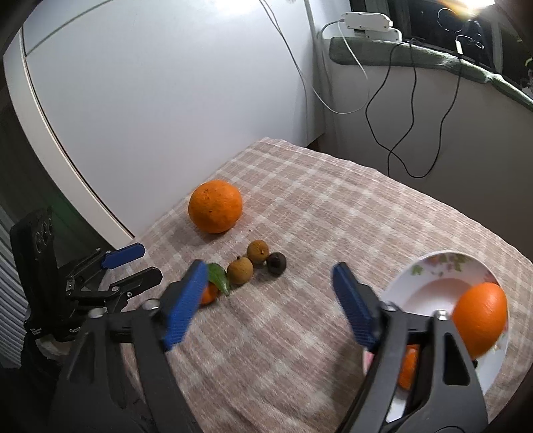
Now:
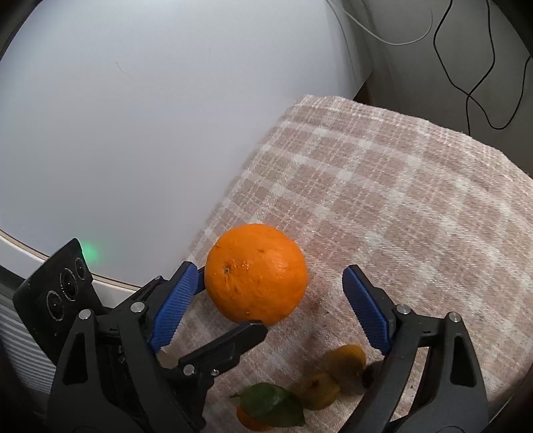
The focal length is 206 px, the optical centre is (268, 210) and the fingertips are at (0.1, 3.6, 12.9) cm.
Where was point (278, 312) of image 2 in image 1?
[225, 215]
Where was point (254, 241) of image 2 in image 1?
[221, 182]
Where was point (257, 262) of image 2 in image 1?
[220, 188]
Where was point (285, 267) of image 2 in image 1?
[232, 194]
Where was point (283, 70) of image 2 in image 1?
[256, 119]
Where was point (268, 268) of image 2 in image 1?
[225, 191]
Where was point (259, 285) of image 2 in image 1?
[219, 196]
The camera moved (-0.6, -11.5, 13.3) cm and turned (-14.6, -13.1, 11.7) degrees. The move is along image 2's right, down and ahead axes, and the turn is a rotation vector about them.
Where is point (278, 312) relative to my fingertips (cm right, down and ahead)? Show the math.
Match in image 1: (225, 215)
Lens distortion: small
With the camera's turn undone = (225, 215) rotated by (14.6, 13.1, -11.7) degrees = (269, 166)
Disparity in y = 166 - 312 = -146 px
Pixels from centre = 166 - 210 = -44 px
Depth = (focal length · move down - pixels from centre · move ahead) / disparity = (206 · (-11.5) - (-44) · 13.3) / (-146) = (-2369 - (-585.2)) / (-146) = -1783.8 / (-146) = 12.2 cm
Right of the camera ≈ 0.7 cm
Down from the camera ≈ 6.7 cm
Offset = (right, down, depth) - fingertips = (0.7, 6.7, 12.2) - (0.1, 3.6, 12.9) = (0.6, 3.1, -0.7) cm
Would closing now pinch that exact spot? no
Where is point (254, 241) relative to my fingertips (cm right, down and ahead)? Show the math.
Match in image 1: (221, 182)
Lens distortion: small
With the camera's turn undone = (221, 182) rotated by (14.6, 13.1, -11.7) degrees = (257, 133)
Disparity in y = 133 - 241 = -108 px
Pixels from centre = 133 - 210 = -77 px
Depth = (focal length · move down - pixels from centre · move ahead) / disparity = (206 · (-11.5) - (-77) · 13.3) / (-108) = (-2369 - (-1024.1)) / (-108) = -1344.9 / (-108) = 12.5 cm
Right of the camera = (x - centre x) · depth / focal length = (254 - 268) · 12.5 / 206 = -0.8 cm
Down from the camera = (y - centre y) · depth / focal length = (241 - 210) · 12.5 / 206 = 1.9 cm
Offset = (right, down, depth) - fingertips = (-0.8, 1.9, 12.5) - (0.1, 3.6, 12.9) = (-0.9, -1.7, -0.4) cm
Would closing now pinch that exact spot? maybe
